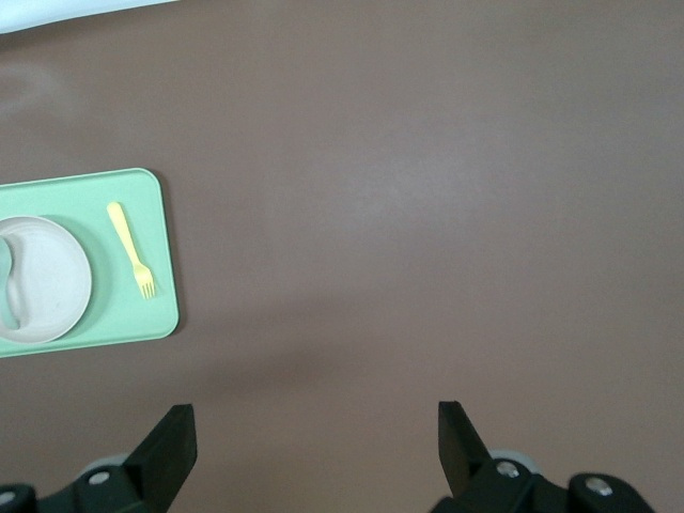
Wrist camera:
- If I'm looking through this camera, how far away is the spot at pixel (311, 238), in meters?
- 0.640 meters
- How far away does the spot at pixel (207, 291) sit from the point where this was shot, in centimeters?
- 64.6 centimeters
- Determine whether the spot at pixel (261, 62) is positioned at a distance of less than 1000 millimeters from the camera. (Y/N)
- Y
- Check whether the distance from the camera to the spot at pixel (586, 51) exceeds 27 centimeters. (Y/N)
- Y
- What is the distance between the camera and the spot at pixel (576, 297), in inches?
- 25.2 inches
